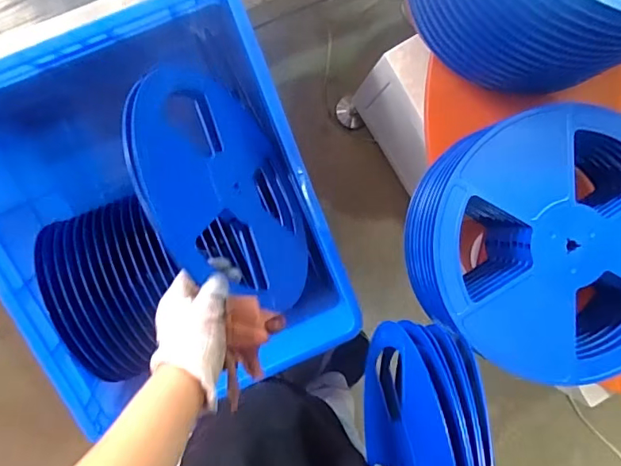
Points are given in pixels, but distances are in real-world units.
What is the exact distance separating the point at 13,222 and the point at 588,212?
85.2cm

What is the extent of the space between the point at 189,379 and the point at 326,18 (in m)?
0.993

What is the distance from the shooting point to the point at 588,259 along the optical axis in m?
0.567

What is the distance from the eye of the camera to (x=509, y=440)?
1282mm

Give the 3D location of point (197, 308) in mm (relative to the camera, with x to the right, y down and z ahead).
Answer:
(-106, 70, 457)

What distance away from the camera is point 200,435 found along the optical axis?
672 mm

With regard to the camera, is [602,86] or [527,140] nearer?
[527,140]

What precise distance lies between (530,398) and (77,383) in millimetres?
1085

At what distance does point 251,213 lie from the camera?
2.020 feet

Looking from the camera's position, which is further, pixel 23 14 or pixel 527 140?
pixel 23 14

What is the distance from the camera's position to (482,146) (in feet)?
1.835

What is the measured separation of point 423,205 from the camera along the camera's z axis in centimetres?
61.0

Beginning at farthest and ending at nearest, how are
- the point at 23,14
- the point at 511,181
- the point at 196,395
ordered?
the point at 23,14 > the point at 511,181 > the point at 196,395

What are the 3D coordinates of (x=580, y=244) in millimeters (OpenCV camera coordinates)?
(314, 14, 566)

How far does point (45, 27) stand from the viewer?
0.747m

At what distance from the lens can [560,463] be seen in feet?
4.164

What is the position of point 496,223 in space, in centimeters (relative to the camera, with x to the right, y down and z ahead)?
(24.5, -1.3, 64.1)

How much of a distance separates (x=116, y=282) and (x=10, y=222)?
0.194 m

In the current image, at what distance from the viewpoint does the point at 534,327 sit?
0.568 metres

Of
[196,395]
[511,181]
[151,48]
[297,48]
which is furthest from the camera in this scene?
[297,48]

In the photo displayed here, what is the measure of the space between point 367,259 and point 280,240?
571mm

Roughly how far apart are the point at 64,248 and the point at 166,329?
45.3 cm
